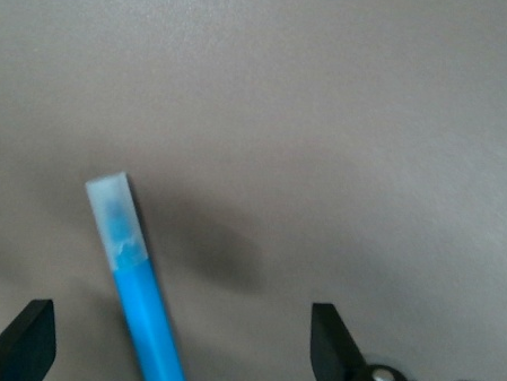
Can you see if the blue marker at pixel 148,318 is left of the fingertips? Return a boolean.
true
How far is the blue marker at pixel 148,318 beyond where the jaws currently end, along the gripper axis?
about 7 millimetres
